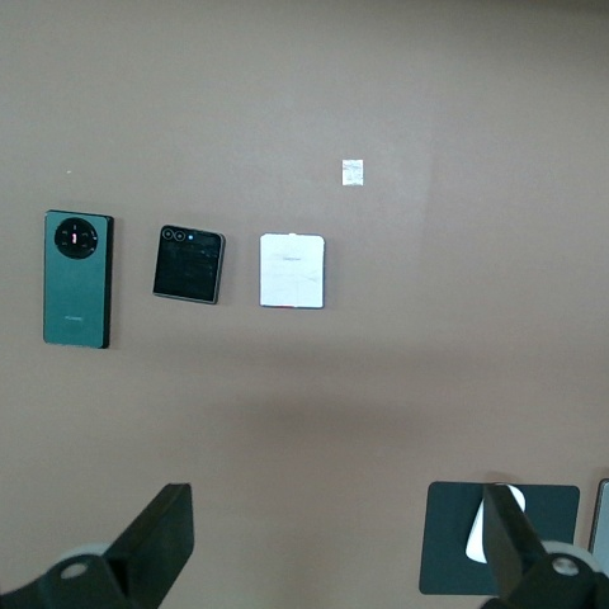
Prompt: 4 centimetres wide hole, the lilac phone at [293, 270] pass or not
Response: nope

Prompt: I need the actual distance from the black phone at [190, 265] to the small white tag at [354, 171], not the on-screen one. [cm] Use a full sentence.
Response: The actual distance between the black phone at [190, 265] and the small white tag at [354, 171] is close to 22.1 centimetres.

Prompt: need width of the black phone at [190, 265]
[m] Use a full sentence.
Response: Side to side, the width of the black phone at [190, 265] is about 0.076 metres.

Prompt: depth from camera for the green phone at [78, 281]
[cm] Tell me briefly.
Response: The green phone at [78, 281] sits 56.6 centimetres from the camera.

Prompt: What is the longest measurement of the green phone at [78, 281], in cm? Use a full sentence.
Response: Measured along its longest side, the green phone at [78, 281] is about 15.6 centimetres.

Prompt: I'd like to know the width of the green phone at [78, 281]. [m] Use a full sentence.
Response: The width across the green phone at [78, 281] works out to 0.075 metres.

